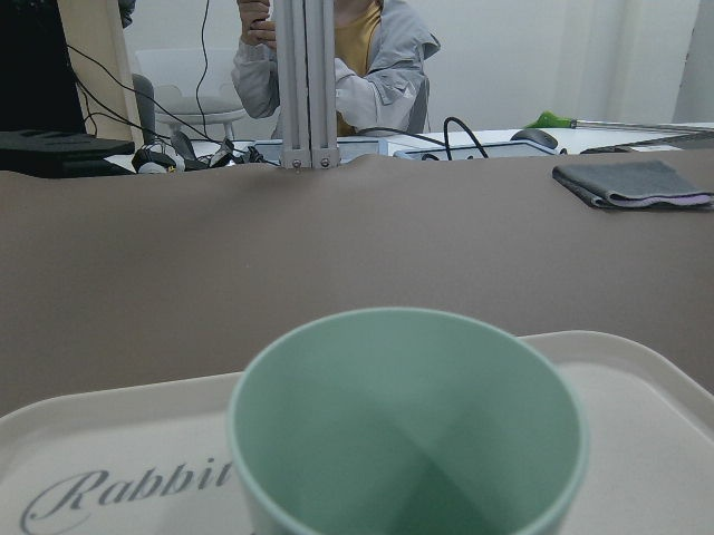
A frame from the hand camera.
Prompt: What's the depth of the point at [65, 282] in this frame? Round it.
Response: 35 cm.

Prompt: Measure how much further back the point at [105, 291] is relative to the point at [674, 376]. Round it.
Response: 10 cm.

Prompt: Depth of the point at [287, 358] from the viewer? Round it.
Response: 13 cm.

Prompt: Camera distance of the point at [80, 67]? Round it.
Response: 107 cm.

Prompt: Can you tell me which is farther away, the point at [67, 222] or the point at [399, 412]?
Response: The point at [67, 222].

